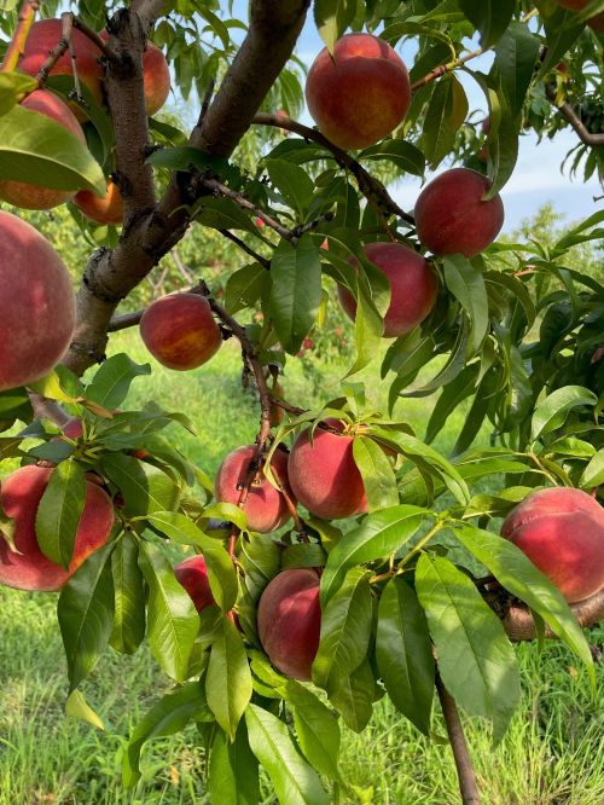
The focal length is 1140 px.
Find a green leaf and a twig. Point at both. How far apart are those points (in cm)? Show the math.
Green leaf: pixel (469, 643), depth ≈ 64.5 cm
Twig: pixel (343, 162), depth ≈ 80.5 cm
Gap across the image ≈ 31.2 cm
Depth gap = 80.5 − 64.5 = 16.0 cm
Total distance = √(gap across the image² + depth gap²) = √(31.2² + 16.0²) = 35.1 cm
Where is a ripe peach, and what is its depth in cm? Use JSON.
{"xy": [358, 91], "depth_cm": 76.7}
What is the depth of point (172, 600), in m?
0.686
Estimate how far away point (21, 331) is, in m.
0.541
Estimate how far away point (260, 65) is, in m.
0.703
